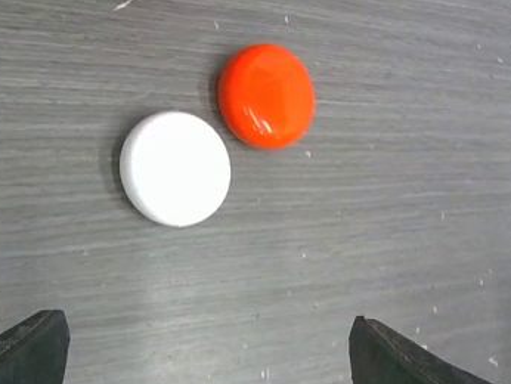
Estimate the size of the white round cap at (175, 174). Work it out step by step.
Actual span ≈ 4.9 cm
Endpoints: (175, 111), (175, 226)
Span in the image = 226 − 111 = 115 px
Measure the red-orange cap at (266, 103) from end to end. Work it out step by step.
Actual span ≈ 4.7 cm
Endpoints: (266, 45), (266, 148)
Span in the image = 148 − 45 = 103 px
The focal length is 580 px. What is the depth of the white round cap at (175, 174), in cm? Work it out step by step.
Distance = focal length × actual span ÷ span in the image = 580 × 4.9 ÷ 115 = 24.7 cm
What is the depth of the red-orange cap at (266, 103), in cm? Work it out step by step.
Distance = focal length × actual span ÷ span in the image = 580 × 4.7 ÷ 103 = 26.5 cm
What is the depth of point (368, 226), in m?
0.32
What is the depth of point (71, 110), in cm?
24.2
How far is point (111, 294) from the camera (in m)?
0.24
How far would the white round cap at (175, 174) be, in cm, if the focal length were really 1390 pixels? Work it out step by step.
Distance = focal length × actual span ÷ span in the image = 1390 × 4.9 ÷ 115 = 59.2 cm
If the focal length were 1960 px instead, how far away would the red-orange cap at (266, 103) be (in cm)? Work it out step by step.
Distance = focal length × actual span ÷ span in the image = 1960 × 4.7 ÷ 103 = 89.4 cm
